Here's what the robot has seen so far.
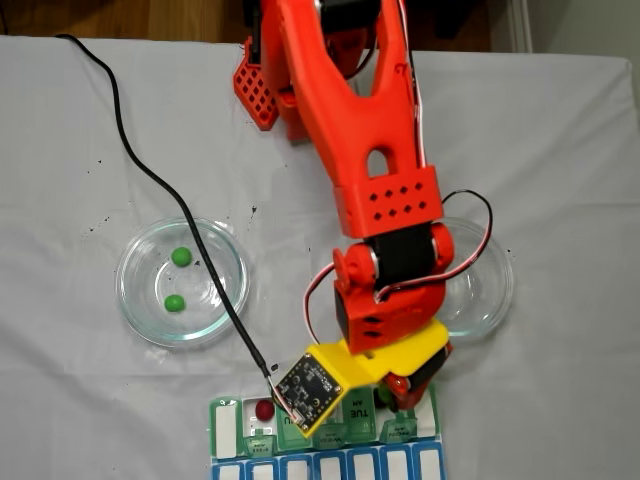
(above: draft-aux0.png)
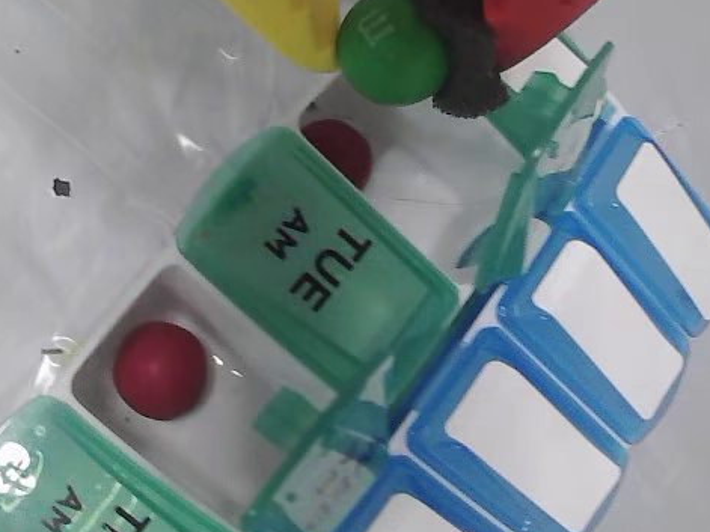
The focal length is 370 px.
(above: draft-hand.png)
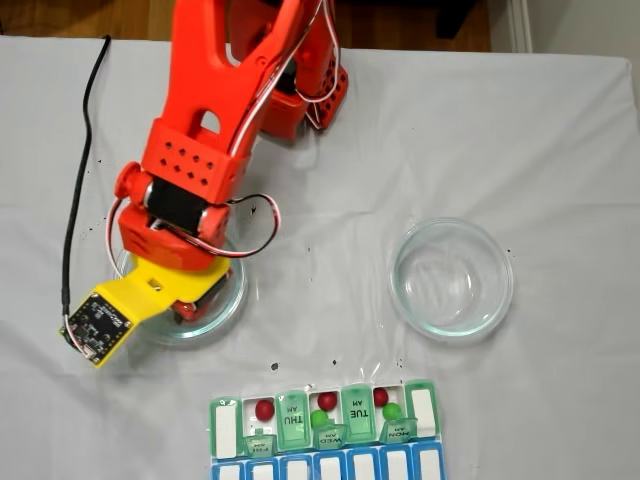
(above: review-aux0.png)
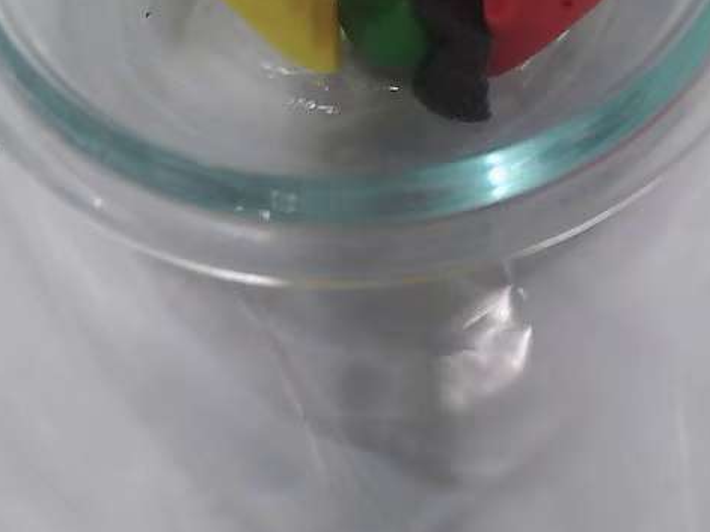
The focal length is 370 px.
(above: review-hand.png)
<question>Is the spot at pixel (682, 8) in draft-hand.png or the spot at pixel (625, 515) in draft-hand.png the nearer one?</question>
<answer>spot at pixel (682, 8) in draft-hand.png</answer>
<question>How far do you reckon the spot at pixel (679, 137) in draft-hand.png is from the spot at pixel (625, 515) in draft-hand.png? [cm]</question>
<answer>14.9</answer>
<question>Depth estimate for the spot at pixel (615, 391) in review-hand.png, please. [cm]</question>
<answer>11.3</answer>
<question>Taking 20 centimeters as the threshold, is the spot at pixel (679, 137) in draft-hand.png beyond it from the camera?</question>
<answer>no</answer>
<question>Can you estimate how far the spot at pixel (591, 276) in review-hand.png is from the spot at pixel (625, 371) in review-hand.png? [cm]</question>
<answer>3.1</answer>
